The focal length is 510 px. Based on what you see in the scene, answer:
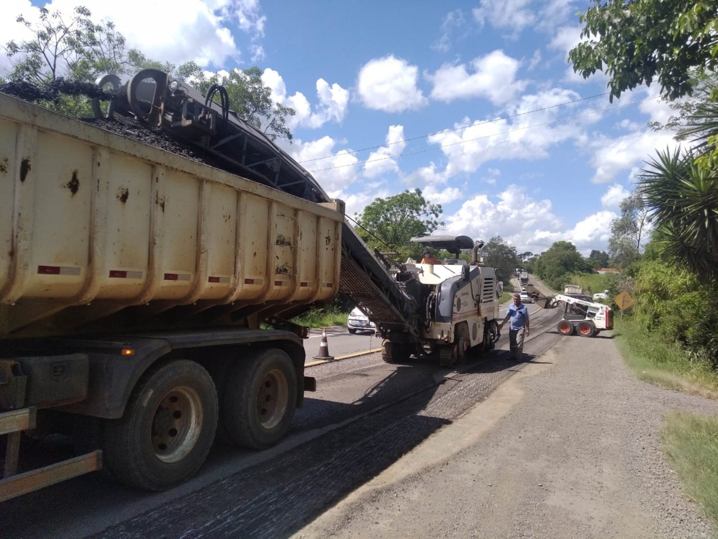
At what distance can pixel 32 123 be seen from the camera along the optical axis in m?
3.15

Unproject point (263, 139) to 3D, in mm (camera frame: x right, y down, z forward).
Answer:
(-1262, -1718, 6689)

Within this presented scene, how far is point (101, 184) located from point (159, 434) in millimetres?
2103

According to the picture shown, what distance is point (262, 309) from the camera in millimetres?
5997

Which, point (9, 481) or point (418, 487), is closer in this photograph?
point (9, 481)

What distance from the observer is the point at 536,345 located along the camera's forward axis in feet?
57.2

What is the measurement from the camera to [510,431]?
631 cm

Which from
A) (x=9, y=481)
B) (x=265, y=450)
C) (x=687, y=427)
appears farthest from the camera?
(x=687, y=427)

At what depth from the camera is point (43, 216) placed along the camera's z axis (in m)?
3.29

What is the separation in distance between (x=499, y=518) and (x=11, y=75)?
16044mm

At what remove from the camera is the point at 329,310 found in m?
25.3

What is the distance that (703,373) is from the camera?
1047 cm

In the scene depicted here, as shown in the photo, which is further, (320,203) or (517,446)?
(320,203)

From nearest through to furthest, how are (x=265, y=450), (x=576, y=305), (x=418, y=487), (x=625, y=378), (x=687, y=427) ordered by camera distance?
(x=418, y=487), (x=265, y=450), (x=687, y=427), (x=625, y=378), (x=576, y=305)

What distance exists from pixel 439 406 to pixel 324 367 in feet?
12.0

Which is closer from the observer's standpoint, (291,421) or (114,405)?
(114,405)

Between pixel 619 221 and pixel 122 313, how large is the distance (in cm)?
5833

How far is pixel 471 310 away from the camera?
462 inches

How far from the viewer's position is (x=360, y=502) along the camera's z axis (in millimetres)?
4113

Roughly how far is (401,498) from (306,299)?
2718 millimetres

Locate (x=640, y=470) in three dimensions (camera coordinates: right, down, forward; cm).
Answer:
(279, 199, 503)

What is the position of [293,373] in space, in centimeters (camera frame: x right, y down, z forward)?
(-75, 119, 581)

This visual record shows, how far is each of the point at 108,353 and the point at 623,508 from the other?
14.2 ft
